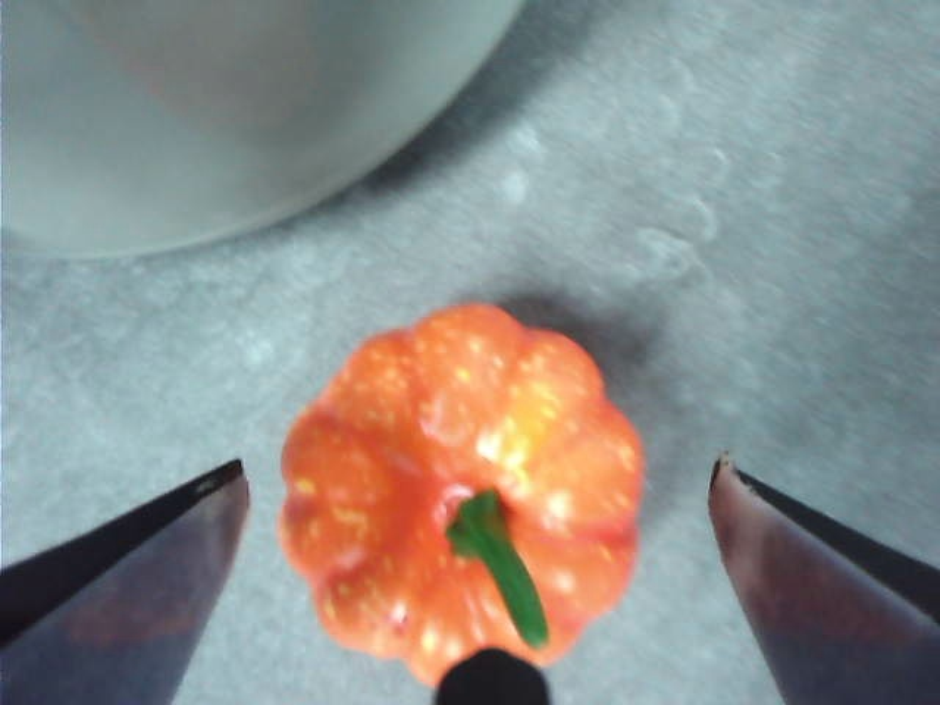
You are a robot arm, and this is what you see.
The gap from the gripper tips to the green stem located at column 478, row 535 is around 1.3 centimeters.
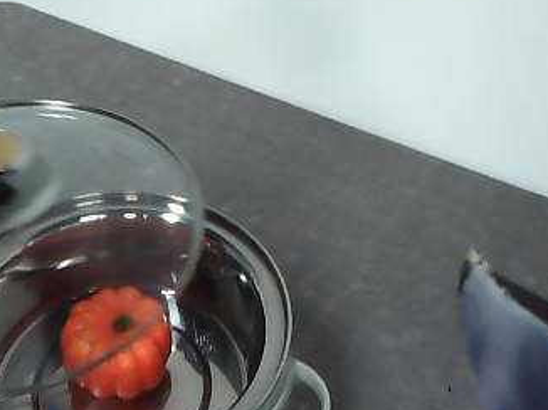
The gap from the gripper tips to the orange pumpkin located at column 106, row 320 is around 42.8 centimeters.
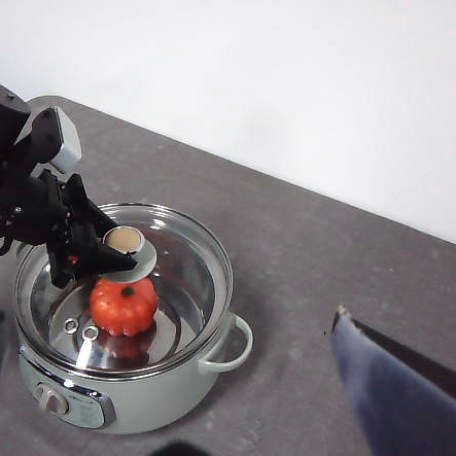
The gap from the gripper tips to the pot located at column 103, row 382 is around 32.9 centimeters.
